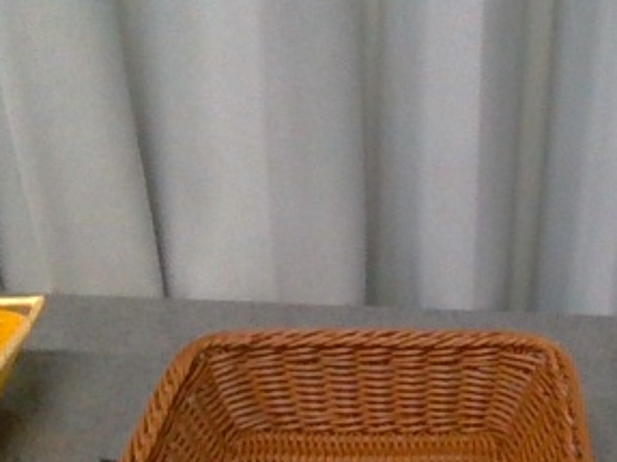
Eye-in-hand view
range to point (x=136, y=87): 693 millimetres.
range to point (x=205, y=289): 750 millimetres.
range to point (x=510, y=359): 520 millimetres.
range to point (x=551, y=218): 699 millimetres.
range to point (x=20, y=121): 676 millimetres.
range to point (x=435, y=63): 636 millimetres.
